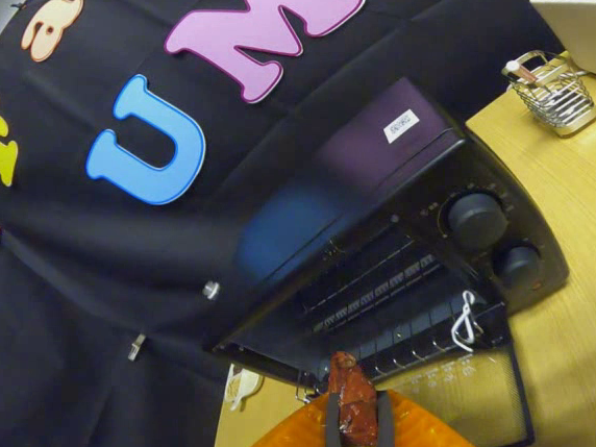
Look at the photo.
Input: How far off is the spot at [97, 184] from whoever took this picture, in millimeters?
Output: Around 806 millimeters.
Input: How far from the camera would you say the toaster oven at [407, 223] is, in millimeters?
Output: Around 202 millimeters.
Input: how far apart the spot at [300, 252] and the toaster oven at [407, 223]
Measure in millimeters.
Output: Around 88 millimeters.
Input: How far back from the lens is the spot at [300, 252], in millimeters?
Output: Around 254 millimeters.
